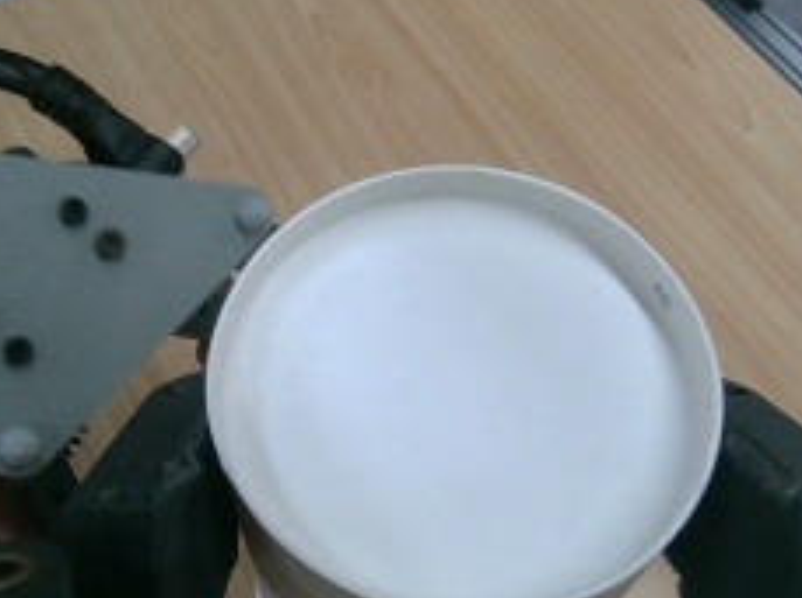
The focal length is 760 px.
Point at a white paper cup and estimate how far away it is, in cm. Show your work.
Location: (467, 400)
Endpoints: (233, 290), (626, 589)
Span in the image = √((626 - 233)² + (589 - 290)²) = 494 px
True span ≈ 4.9 cm
Depth = focal length × true span / span in the image = 760 × 4.9 / 494 = 7.5 cm
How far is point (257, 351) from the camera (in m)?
0.08
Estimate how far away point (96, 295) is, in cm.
12.6
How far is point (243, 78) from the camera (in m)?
0.41
